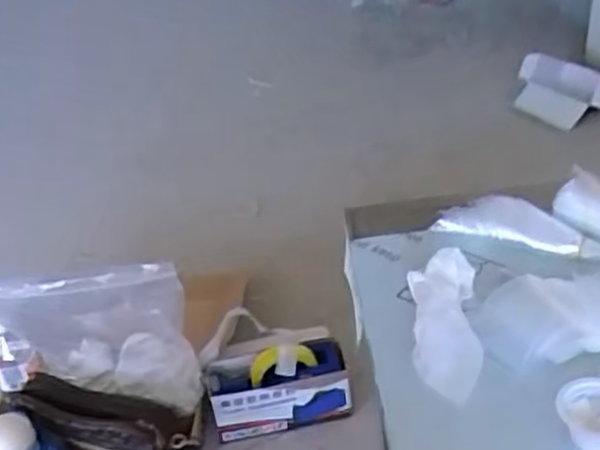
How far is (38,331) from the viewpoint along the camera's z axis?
1.03 meters

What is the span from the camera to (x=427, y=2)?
261.1cm

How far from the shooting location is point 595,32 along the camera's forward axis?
7.461 feet

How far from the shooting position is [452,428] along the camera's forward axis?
561 mm

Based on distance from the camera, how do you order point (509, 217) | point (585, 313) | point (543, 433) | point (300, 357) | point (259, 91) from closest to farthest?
point (543, 433)
point (585, 313)
point (509, 217)
point (300, 357)
point (259, 91)

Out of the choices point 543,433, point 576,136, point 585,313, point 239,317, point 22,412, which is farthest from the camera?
point 576,136

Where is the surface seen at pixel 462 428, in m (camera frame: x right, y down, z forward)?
(0.120, 0.150, 0.557)

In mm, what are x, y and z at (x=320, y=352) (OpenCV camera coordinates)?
(30, 191, 1118)

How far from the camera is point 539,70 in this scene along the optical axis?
188.4cm

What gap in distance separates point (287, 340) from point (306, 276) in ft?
0.88

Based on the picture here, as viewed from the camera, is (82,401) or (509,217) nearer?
(509,217)

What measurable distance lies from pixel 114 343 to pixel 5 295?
0.19 meters

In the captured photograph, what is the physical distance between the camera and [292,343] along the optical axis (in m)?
1.14

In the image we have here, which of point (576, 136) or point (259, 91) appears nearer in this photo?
point (576, 136)

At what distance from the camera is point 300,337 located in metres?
1.18

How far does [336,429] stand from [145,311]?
0.37 metres

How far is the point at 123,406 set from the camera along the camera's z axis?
39.24 inches

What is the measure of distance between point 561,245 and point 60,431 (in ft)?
2.26

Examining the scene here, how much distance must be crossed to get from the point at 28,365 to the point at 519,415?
79.6cm

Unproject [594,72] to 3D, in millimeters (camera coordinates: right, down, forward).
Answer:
(692, -359, 1781)

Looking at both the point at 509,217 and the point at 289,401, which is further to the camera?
the point at 289,401

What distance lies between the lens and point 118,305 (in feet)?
3.21

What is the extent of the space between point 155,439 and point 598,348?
23.40 inches
